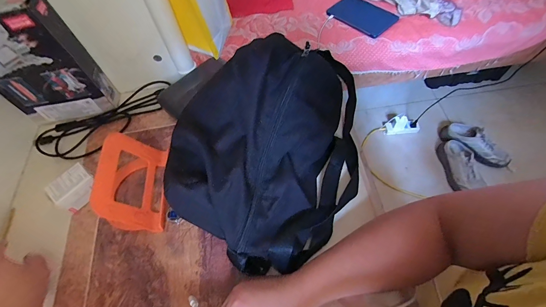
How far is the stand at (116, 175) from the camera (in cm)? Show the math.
Edge pixels: (125, 134), (125, 230)
Actual span: about 14.2 cm
Span in the image = 230 - 134 = 96 px
Focal length: about 280 px
Distance = focal length * actual span / span in the image = 280 * 14.2 / 96 = 41.4 cm
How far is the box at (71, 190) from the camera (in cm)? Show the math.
Edge pixels: (54, 204), (91, 175)
Actual span: about 7.4 cm
Span in the image = sqrt((91 - 54)^2 + (204 - 175)^2) = 47 px
Distance = focal length * actual span / span in the image = 280 * 7.4 / 47 = 44.1 cm
